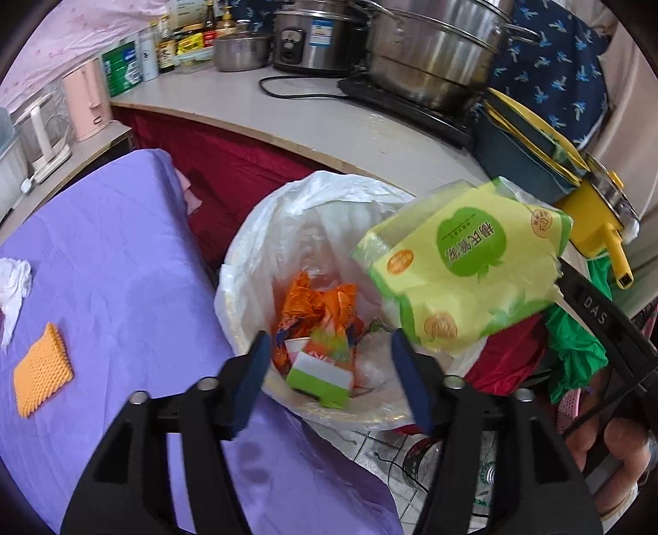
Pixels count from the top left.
Q1. Length of the straight line joining the surface at (171,108) and the surface at (116,207), in centimeters? Round it. Digits only.
A1. 26

Q2. How far is the surface at (341,68) from the surface at (490,366), in centimeters? Round it. Digits only.
A2. 85

Q3. Depth reading at the surface at (315,174), in centimeters? Round it. Digits only.
A3. 27

Q4. Where along the depth axis is the surface at (341,68), counting from the camera, in centimeters? Round it. Digits only.
A4. 52

Q5. Find the real distance, not the image one, between the surface at (353,54) and the surface at (276,412). Measure in centimeters. Round it. Digits only.
A5. 77

Q6. Can you see whether the surface at (116,207) or the surface at (490,366) is farther from the camera?
A6. surface at (490,366)

